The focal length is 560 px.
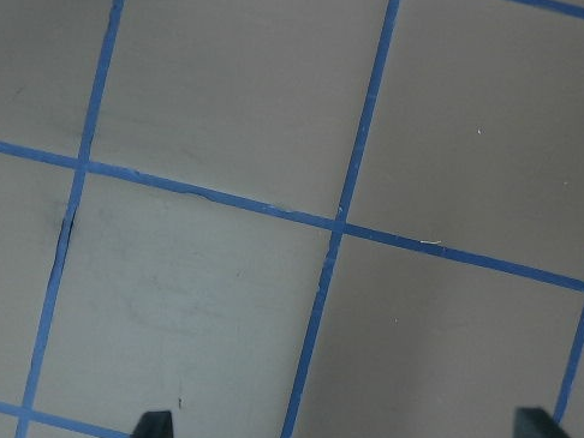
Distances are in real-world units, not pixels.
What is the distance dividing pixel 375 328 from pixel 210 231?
0.176 meters

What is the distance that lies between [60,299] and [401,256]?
316mm

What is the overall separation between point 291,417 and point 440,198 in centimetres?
24.4

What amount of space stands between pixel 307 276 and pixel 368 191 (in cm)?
9.6

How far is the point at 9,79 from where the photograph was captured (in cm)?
50.6

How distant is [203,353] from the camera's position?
0.514m

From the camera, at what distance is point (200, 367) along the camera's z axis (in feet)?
1.689

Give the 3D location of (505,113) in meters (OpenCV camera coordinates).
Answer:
(0.193, -0.096, 0.501)

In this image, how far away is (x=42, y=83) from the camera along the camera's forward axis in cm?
50.5

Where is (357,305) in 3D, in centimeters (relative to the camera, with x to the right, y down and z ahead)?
(6.0, 8.0, 51.0)

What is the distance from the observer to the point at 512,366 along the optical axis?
0.510 metres

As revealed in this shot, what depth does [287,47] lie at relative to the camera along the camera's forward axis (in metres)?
0.501

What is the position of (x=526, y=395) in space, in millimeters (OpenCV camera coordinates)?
(217, 164, 511)

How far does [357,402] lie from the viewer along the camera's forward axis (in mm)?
514

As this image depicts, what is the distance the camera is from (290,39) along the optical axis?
0.501 metres

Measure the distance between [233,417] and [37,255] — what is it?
0.768ft

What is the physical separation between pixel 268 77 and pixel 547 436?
0.423 metres

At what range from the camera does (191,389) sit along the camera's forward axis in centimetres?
51.6
